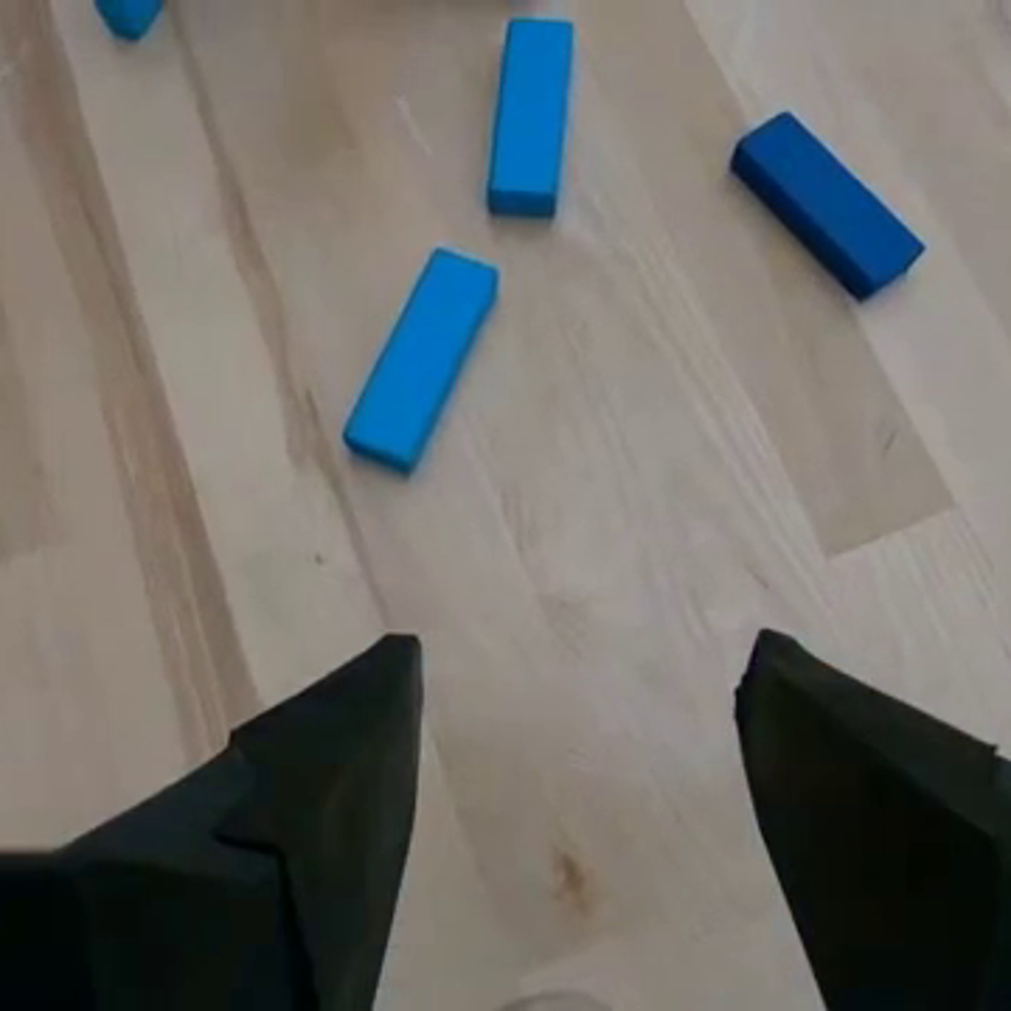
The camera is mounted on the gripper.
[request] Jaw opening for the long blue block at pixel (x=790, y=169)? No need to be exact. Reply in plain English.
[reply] Something like 1 inch.
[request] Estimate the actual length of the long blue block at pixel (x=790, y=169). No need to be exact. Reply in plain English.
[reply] Looks like 3 inches.
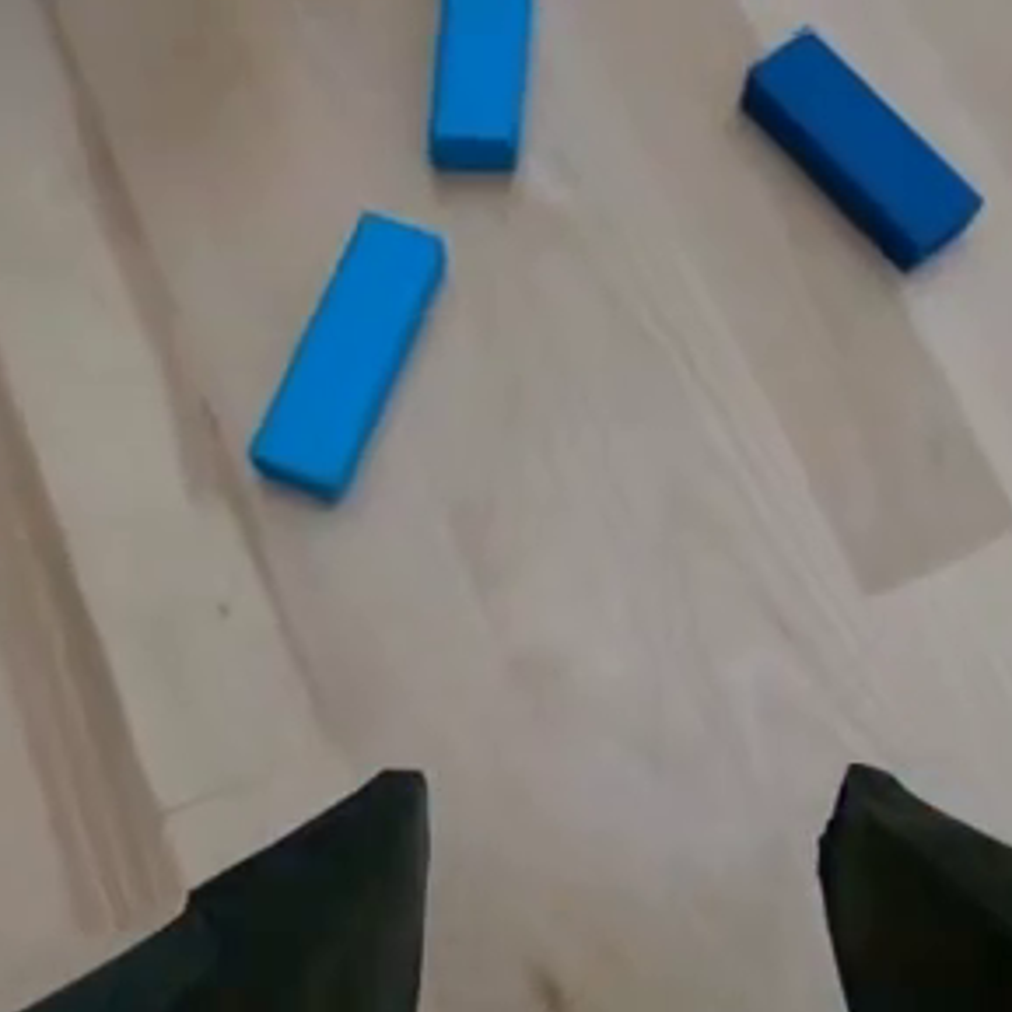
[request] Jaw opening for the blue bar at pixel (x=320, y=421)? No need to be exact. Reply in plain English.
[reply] Something like 1 inch.
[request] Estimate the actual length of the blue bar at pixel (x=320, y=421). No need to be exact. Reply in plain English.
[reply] Looks like 3 inches.
